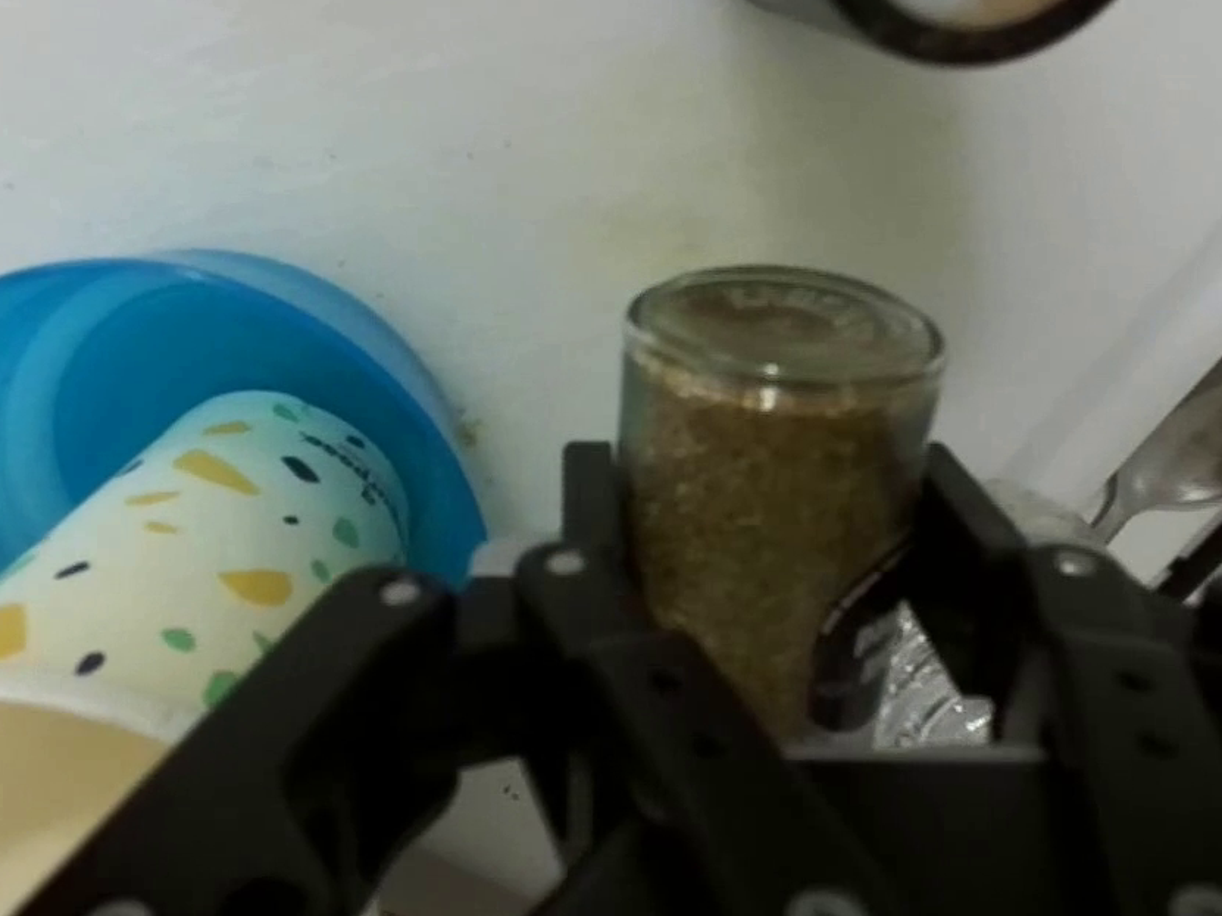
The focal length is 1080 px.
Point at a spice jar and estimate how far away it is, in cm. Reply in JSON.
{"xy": [783, 360], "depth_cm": 13.4}
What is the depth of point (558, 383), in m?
0.23
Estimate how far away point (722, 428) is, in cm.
13.3
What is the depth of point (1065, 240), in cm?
21.0
